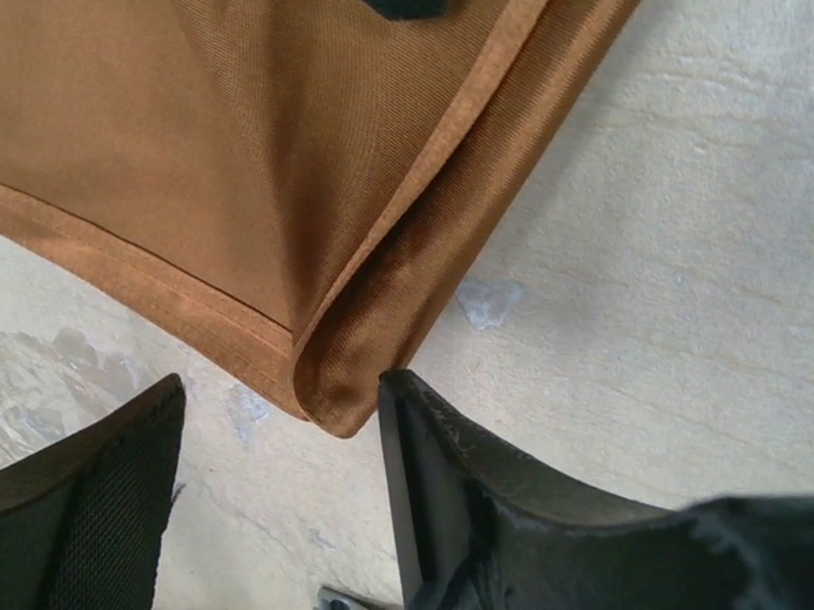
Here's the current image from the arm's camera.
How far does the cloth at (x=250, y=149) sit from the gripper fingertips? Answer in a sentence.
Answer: The gap from the gripper tips to the cloth is around 6.0 centimetres.
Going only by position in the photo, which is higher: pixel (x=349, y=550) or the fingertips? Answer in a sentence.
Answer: The fingertips are higher in the photo.
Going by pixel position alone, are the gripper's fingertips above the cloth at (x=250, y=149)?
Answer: No.
